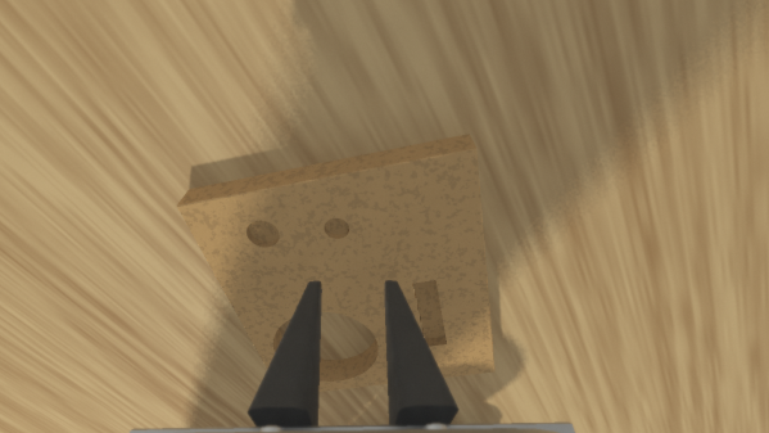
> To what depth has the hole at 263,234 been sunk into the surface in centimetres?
0.4
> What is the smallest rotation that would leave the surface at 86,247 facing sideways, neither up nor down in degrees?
90
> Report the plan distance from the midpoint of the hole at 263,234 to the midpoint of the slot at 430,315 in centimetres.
8.8
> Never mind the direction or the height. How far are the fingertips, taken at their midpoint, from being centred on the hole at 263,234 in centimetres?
4.1
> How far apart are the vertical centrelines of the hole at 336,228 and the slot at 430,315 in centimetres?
6.7
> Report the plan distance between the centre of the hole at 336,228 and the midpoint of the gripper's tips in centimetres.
1.1
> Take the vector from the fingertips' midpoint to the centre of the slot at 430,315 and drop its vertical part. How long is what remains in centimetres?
6.6
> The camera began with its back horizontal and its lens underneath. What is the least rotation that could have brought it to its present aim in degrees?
34
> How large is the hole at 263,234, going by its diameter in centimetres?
1.4
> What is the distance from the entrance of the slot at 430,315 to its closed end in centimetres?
0.5
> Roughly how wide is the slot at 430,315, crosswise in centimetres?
1.1
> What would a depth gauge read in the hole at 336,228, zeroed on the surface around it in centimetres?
0.3
